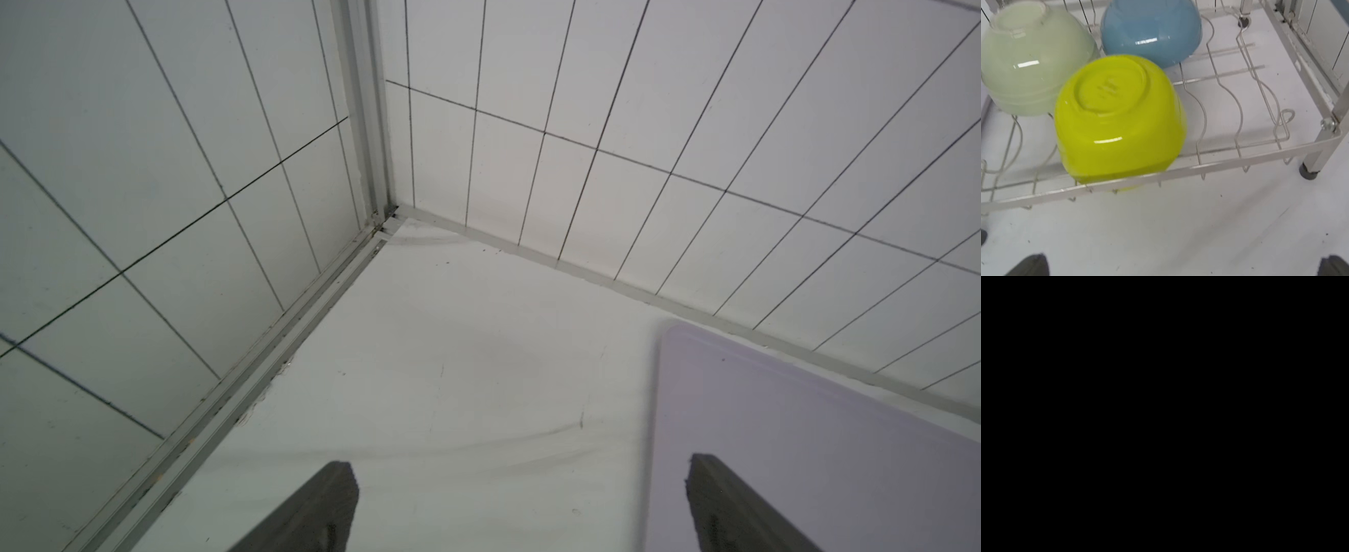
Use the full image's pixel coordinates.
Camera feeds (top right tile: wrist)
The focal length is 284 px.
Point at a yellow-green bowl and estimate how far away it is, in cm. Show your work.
Location: (1118, 118)
Endpoints: (1110, 55), (1129, 177)
Size in pixels = √((1129 - 1110)² + (177 - 55)²) = 123 px
True size ≈ 8.7 cm
Distance from the camera = focal length · true size / size in pixels = 284 · 8.7 / 123 = 20.1 cm
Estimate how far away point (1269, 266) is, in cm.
22.0
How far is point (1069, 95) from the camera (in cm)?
20.6
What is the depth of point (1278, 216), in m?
0.242
